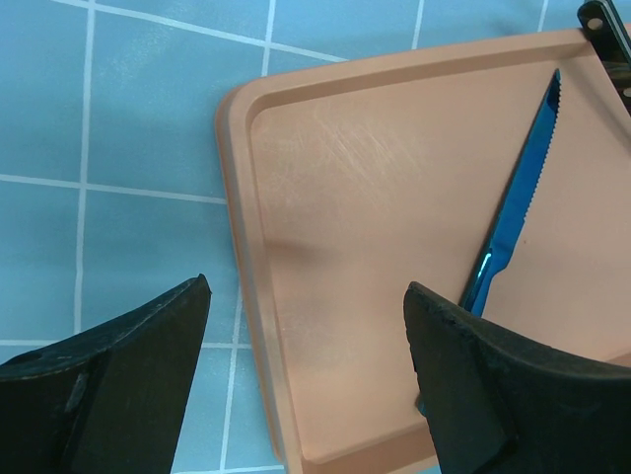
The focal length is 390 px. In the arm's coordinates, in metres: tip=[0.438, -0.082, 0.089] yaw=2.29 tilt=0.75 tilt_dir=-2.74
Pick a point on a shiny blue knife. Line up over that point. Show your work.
Shiny blue knife: pixel (496, 254)
Going straight down, the gripper lands at: (276, 259)
Error right in the image ≈ 0.134 m
Error up in the image ≈ -0.003 m
Image right, in the arm's axes = (cos(yaw), sin(yaw)) = (cos(2.29), sin(2.29)) = (-0.659, 0.752)
Image up, in the arm's axes = (-sin(yaw), cos(yaw)) = (-0.752, -0.659)
Move = error right · image right + error up · image up = 0.134 · (-0.659, 0.752) + (-0.003) · (-0.752, -0.659) = (-0.086, 0.103) m
New position = tip + move = (0.438, -0.082) + (-0.086, 0.103) = (0.352, 0.021) m
Length of the move = √((-0.086)² + 0.103²) = 0.134 m
Lined up before moving (within 0.02 m)? 0.134 ≥ 0.02, so no
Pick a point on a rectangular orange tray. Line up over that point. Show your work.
Rectangular orange tray: pixel (367, 167)
Going straight down, the gripper lands at: (276, 259)
Error right in the image ≈ 0.049 m
Error up in the image ≈ 0.047 m
Image right, in the arm's axes = (cos(yaw), sin(yaw)) = (cos(2.29), sin(2.29)) = (-0.659, 0.752)
Image up, in the arm's axes = (-sin(yaw), cos(yaw)) = (-0.752, -0.659)
Move = error right · image right + error up · image up = 0.049 · (-0.659, 0.752) + 0.047 · (-0.752, -0.659) = (-0.068, 0.006) m
New position = tip + move = (0.438, -0.082) + (-0.068, 0.006) = (0.370, -0.076) m
Length of the move = √((-0.068)² + 0.006²) = 0.068 m
Lined up before moving (within 0.02 m)? 0.068 ≥ 0.02, so no
